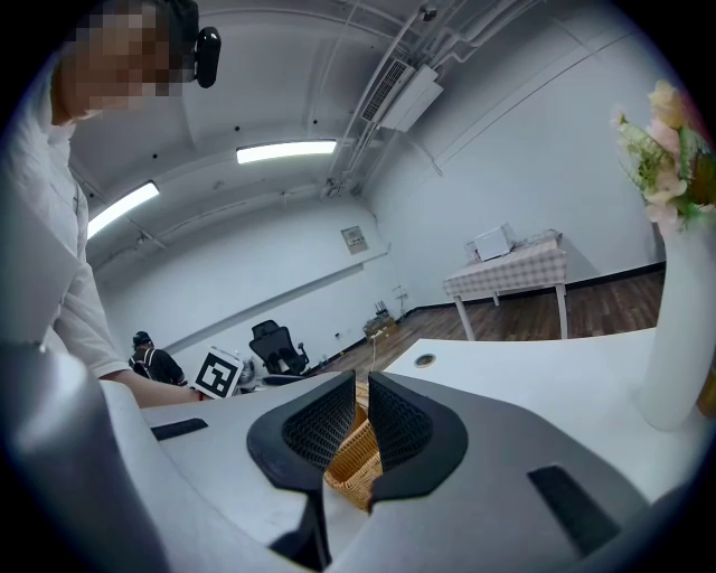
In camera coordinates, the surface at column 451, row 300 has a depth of 273.5 centimeters.
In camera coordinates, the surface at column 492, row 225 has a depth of 176.0 centimeters.
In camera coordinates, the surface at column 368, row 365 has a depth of 223.7 centimeters.
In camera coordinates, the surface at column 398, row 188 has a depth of 276.3 centimeters.
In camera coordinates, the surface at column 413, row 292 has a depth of 345.4 centimeters.
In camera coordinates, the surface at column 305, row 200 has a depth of 301.8 centimeters.
